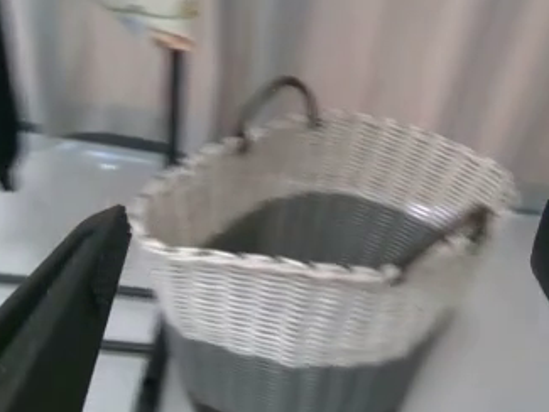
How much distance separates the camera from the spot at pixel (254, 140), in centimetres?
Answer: About 73.8 centimetres from the camera.
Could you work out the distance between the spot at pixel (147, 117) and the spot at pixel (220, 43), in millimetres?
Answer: The distance is about 321 millimetres.
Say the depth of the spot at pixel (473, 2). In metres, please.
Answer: Close to 1.281 metres.
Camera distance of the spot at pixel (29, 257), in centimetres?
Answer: The camera is 111.3 centimetres from the spot at pixel (29, 257).
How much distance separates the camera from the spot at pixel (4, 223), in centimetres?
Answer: Looks like 118.9 centimetres.
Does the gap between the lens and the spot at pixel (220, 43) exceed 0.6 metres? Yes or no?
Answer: yes
